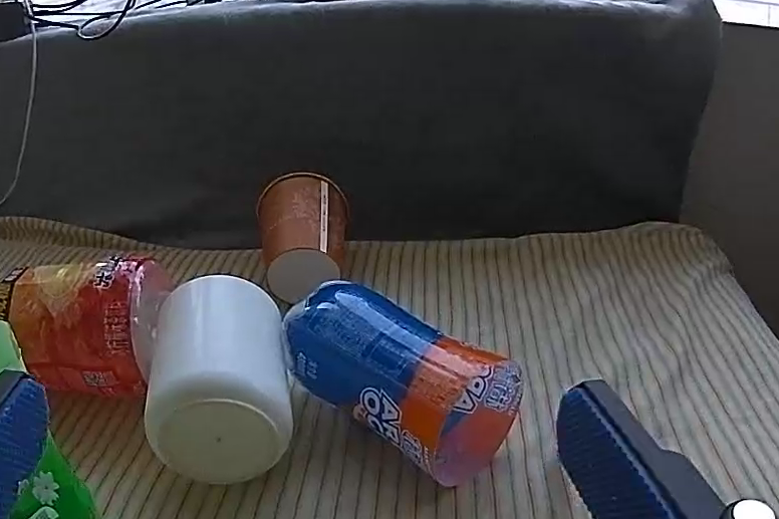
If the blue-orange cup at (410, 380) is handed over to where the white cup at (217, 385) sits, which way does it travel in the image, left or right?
Left
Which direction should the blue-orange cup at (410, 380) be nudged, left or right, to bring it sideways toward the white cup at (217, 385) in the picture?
Left
